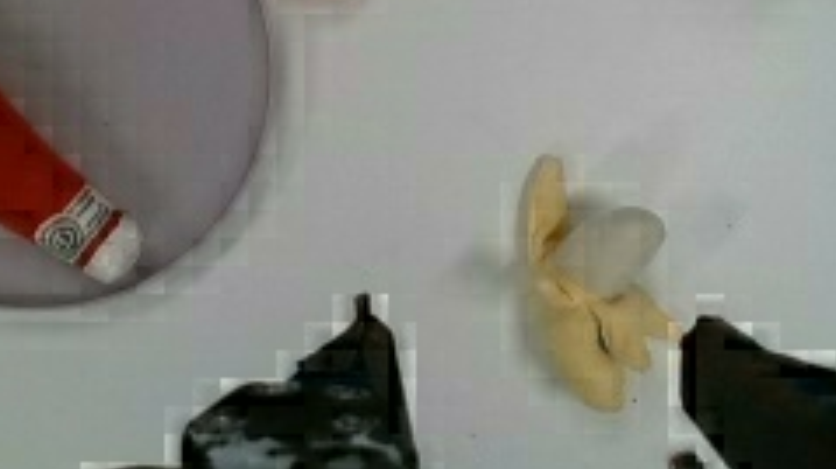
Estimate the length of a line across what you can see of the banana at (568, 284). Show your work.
True span ≈ 5.7 cm
Endpoints: (522, 289), (637, 277)
Span in the image = √((637 − 522)² + (289 − 277)²) = 116 px
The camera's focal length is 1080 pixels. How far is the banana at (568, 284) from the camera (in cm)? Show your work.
Depth = focal length × true span ÷ span in the image = 1080 × 5.7 ÷ 116 = 53.1 cm
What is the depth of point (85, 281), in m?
0.538
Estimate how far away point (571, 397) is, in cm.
55.1
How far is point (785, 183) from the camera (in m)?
0.552
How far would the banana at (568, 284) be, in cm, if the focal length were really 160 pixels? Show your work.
Depth = focal length × true span ÷ span in the image = 160 × 5.7 ÷ 116 = 7.9 cm
